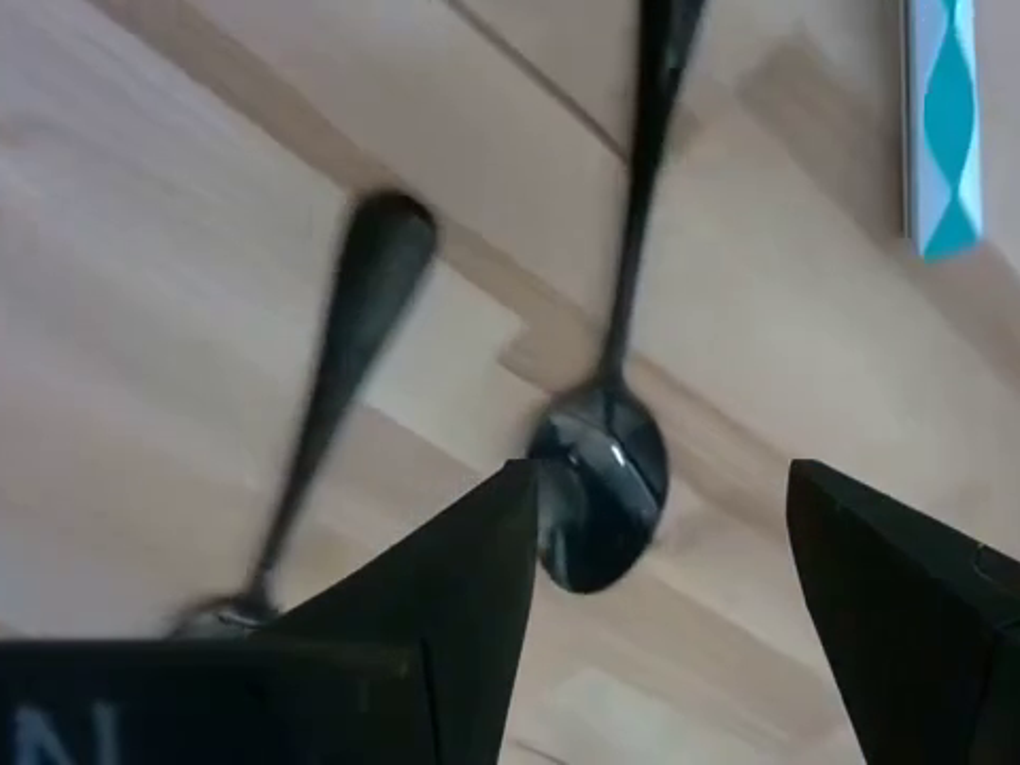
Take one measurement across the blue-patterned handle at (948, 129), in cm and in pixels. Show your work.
Real size ≈ 1.3 cm
Edge pixels: (909, 131), (979, 128)
Size in the image = √((979 − 909)² + (131 − 128)²) = 70 px
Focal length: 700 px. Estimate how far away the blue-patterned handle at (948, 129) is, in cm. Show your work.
Distance = focal length × real size / size in the image = 700 × 1.3 / 70 = 13.0 cm
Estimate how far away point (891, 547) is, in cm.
7.8
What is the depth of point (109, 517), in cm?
19.4
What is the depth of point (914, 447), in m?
0.194
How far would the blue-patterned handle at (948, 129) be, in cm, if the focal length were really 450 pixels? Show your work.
Distance = focal length × real size / size in the image = 450 × 1.3 / 70 = 8.4 cm
